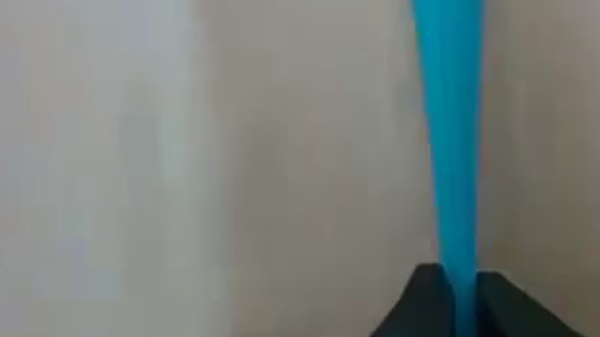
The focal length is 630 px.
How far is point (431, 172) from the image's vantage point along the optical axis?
107 mm

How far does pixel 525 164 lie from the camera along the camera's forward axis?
0.345 ft

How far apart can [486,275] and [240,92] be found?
0.173ft

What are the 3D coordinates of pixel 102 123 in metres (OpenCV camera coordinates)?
(-0.034, -0.008, 0.117)

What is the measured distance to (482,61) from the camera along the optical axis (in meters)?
0.109

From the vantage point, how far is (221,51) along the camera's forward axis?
11.6cm

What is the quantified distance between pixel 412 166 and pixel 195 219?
38 millimetres

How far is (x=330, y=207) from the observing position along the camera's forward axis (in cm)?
10.9

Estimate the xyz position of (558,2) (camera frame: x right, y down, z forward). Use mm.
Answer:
(46, -30, 109)

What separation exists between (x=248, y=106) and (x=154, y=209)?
0.024 m

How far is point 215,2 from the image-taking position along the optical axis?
117 mm

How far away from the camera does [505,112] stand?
0.107 meters

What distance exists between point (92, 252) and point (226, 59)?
1.58 inches

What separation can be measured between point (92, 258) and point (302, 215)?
36mm

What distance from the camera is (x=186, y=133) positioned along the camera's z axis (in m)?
0.114

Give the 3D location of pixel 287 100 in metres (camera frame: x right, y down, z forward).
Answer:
(-0.002, -0.012, 0.113)

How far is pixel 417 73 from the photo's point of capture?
0.110m

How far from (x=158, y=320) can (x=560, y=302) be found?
0.222 feet
